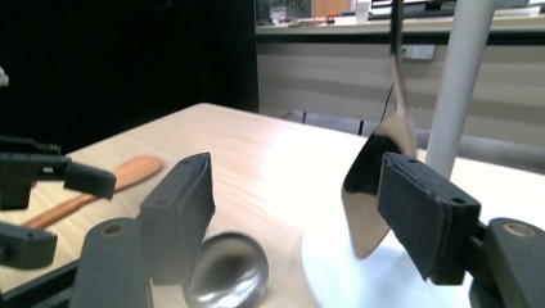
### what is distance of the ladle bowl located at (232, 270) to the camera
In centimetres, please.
22.2

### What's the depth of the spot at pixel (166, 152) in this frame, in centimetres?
49.6

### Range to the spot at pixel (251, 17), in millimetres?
1276

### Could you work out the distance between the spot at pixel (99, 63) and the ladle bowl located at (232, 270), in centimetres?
135.1

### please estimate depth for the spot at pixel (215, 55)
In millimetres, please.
1466

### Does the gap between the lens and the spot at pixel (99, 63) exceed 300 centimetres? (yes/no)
no

